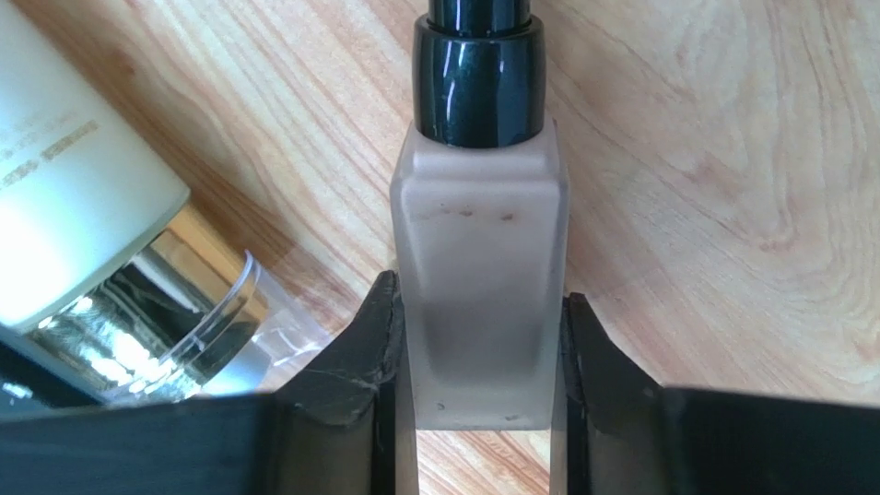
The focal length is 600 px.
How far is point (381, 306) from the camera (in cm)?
12.3
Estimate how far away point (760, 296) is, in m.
0.152
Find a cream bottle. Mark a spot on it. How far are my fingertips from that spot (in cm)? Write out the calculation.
Where the fingertips would meet: pixel (494, 300), depth ~ 14.9 cm
Cream bottle: pixel (478, 186), depth ~ 10.0 cm
Forward = object depth - fingertip depth = 10.0 - 14.9 = -4.9 cm
Right of the fingertips ~ -0.2 cm
Down from the fingertips ~ -2.5 cm
Total distance = sqrt(forward**2 + right**2 + down**2) = sqrt((-4.9)**2 + (-0.2)**2 + (-2.5)**2) = 5.5 cm
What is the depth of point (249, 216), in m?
0.144
